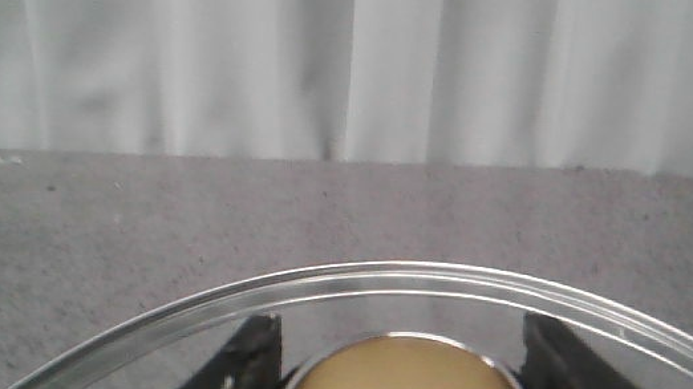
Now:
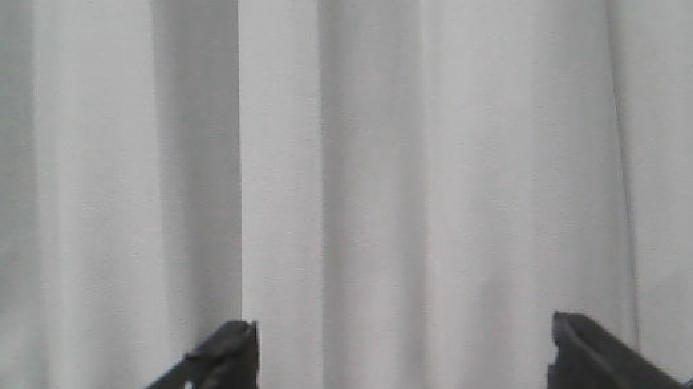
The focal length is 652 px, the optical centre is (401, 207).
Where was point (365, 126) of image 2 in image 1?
out of view
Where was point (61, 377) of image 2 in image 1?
[173, 98]
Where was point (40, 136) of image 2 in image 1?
out of view
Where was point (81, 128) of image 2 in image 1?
out of view
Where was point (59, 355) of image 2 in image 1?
[170, 74]
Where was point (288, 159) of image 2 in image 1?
out of view
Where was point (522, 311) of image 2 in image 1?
[656, 76]
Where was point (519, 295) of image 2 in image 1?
[657, 57]
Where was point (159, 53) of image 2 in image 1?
out of view
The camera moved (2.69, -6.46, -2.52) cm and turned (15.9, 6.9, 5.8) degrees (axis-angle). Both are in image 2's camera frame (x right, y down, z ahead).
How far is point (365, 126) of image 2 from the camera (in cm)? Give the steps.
In image 1: out of view, so can't triangulate
Depth ≈ 59.0 cm
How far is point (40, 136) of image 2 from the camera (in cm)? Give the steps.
In image 1: out of view, so can't triangulate
Depth ≈ 58.0 cm
